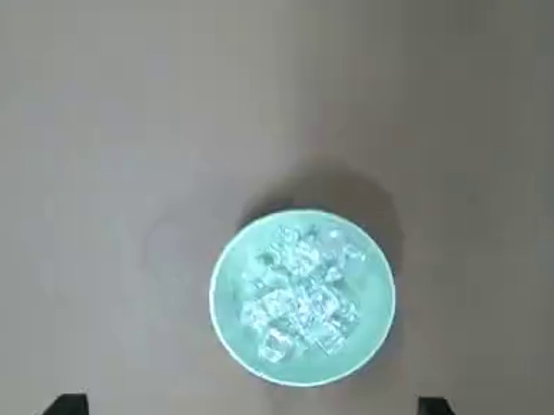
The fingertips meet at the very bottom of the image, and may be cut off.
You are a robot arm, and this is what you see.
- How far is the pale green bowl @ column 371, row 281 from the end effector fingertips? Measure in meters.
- Around 0.275 meters, I'd say.
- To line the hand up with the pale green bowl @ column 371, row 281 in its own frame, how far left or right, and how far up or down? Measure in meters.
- Shift 0.068 meters right and 0.026 meters down.
